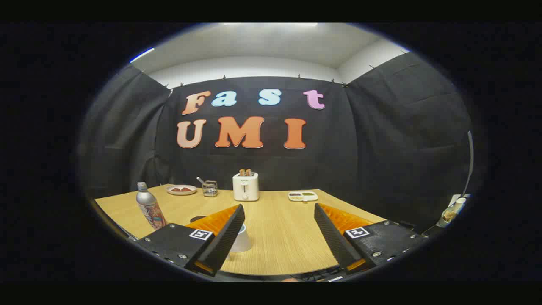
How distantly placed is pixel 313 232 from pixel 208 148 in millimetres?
896

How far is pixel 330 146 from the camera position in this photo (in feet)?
3.145

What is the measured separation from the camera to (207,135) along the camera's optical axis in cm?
93.3

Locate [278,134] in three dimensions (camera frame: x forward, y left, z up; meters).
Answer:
(0.949, -0.037, 0.189)

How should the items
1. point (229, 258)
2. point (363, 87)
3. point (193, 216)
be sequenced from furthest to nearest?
point (363, 87)
point (193, 216)
point (229, 258)

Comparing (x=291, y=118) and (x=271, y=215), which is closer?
(x=271, y=215)

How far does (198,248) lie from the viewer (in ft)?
0.167

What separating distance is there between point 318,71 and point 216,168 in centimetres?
186.1

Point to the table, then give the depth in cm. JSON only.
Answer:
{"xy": [275, 237], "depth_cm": 31.6}

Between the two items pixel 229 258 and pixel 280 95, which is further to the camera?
pixel 280 95

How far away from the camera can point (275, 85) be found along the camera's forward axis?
0.981m

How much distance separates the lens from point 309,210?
524 mm

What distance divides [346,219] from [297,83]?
3.919 ft

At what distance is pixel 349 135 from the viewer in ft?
3.113

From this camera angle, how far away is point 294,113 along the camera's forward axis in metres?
0.966

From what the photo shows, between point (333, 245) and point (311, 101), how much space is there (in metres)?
1.113

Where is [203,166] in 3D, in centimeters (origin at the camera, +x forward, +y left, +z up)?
(91.9, 50.5, -7.1)

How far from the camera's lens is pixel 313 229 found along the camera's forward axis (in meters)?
0.352
